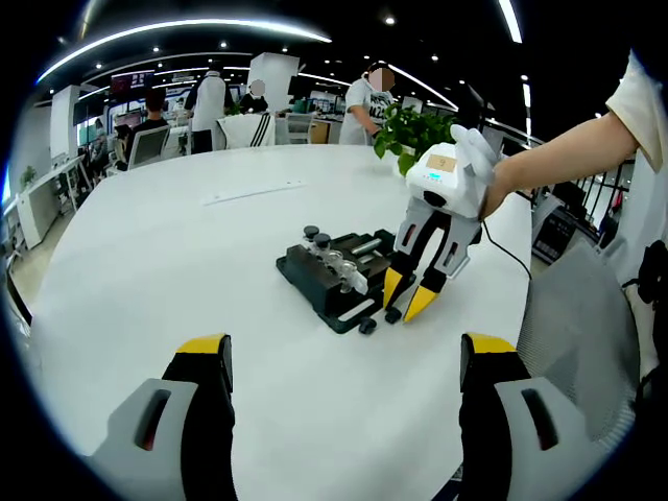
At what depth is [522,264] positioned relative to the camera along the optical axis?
1.343 ft

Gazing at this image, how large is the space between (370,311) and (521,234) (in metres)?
0.70

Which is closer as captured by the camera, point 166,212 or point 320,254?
point 320,254

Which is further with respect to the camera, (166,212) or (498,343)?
(166,212)

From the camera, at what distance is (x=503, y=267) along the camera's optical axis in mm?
385

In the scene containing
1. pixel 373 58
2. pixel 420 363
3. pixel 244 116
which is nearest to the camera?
pixel 420 363

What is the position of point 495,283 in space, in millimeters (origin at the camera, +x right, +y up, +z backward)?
(284, -74, -334)

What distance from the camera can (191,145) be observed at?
5.683 ft

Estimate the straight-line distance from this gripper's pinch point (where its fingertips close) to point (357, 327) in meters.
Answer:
0.12

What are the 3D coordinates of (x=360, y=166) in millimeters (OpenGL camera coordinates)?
(77, 313, -857)

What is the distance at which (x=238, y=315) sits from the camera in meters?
0.21

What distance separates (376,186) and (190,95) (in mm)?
2067

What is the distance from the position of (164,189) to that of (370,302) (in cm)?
61.4

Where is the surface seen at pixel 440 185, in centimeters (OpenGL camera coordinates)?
(7.7, 4.5, -15.4)

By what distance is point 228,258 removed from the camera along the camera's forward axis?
0.949 ft

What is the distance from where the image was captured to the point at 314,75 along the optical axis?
4.53m

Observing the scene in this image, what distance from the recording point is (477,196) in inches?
6.26

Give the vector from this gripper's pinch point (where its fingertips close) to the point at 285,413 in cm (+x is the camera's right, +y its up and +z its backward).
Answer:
(-5.0, -8.2, -2.2)

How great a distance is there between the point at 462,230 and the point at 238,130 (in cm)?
107.4

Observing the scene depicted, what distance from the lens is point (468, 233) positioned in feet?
0.65

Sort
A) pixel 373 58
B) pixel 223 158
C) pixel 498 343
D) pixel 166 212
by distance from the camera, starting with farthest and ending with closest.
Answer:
1. pixel 373 58
2. pixel 223 158
3. pixel 166 212
4. pixel 498 343

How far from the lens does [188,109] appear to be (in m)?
1.43

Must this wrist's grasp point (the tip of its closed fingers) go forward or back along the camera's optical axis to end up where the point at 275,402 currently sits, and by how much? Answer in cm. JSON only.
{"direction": "forward", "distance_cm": 3.0}

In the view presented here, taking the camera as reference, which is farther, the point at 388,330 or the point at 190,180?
the point at 190,180

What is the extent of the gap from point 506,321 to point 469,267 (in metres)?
0.13

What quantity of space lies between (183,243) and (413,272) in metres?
0.37

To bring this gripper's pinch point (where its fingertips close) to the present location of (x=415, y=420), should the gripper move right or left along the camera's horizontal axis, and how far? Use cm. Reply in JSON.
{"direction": "right", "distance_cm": 6.3}
